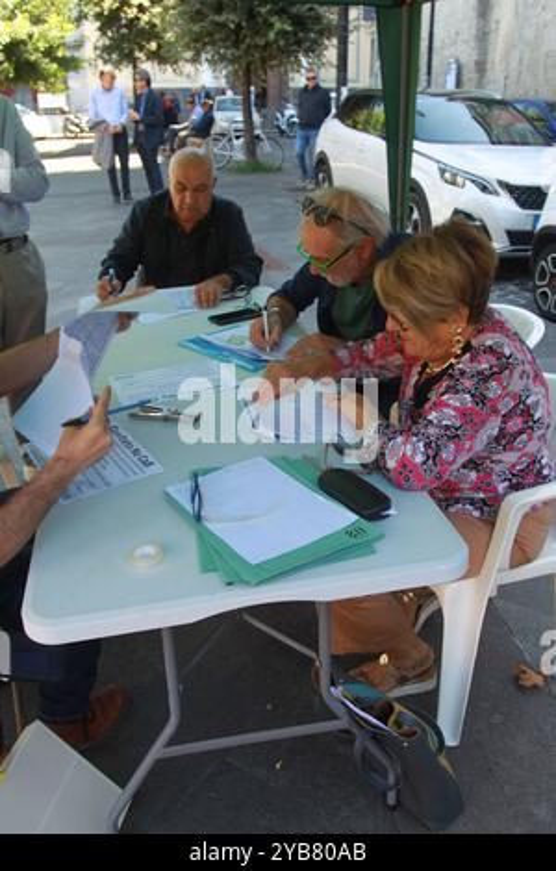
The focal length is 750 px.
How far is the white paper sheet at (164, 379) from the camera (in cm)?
208.2
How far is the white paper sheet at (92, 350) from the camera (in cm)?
163.7
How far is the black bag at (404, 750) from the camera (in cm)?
167.2
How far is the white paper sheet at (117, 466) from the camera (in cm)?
158.8
